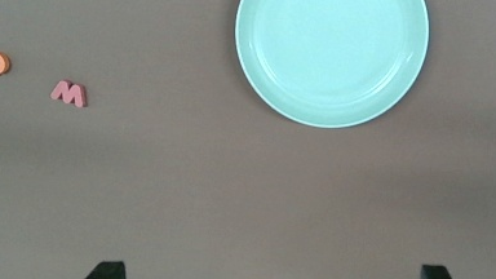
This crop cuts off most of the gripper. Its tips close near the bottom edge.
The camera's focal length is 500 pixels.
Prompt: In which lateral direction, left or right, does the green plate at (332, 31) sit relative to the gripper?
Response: Right.

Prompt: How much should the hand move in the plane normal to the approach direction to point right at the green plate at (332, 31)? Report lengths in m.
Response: 0.038 m to the right and 0.084 m up.

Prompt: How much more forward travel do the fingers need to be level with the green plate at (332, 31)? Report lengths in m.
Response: 0.382 m.

